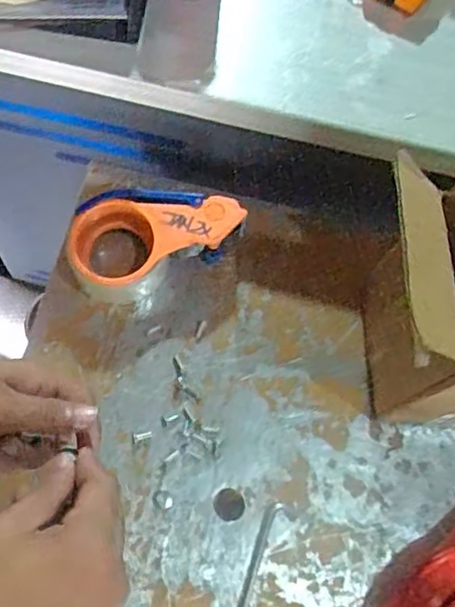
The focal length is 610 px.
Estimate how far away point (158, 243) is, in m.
0.539
